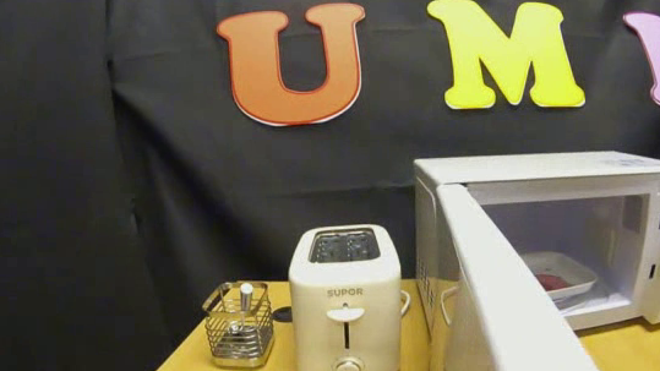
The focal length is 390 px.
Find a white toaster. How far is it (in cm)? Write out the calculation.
Pixel: (343, 273)
Opposite edges: (292, 308), (401, 302)
Apparent size = sqrt((401 - 292)**2 + (308 - 302)**2) = 109 px
Real size ~ 11.6 cm
Distance from the camera = focal length * real size / apparent size = 390 * 11.6 / 109 = 41.5 cm
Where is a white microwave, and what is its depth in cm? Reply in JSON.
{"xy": [577, 267], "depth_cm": 50.7}
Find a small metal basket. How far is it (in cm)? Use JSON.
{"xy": [239, 328], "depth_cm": 47.0}
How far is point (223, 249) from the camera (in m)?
0.865
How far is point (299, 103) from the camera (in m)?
0.781
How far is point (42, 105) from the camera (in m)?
0.632
